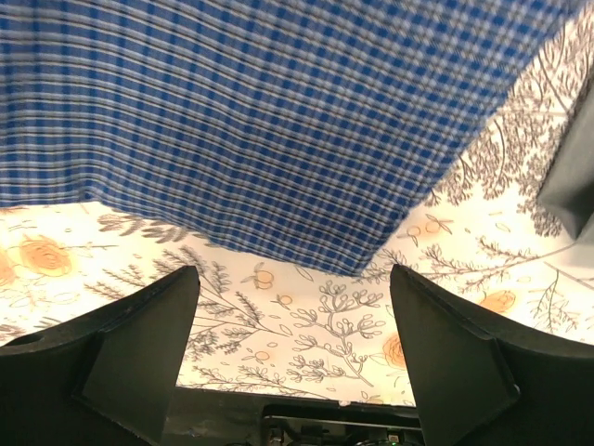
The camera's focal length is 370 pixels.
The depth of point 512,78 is thirteen centimetres.
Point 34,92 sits fourteen centimetres from the camera.
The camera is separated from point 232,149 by fifteen centimetres.
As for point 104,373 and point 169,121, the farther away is point 169,121.
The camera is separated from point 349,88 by fourteen centimetres.
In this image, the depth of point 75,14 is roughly twelve centimetres.
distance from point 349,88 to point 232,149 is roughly five centimetres
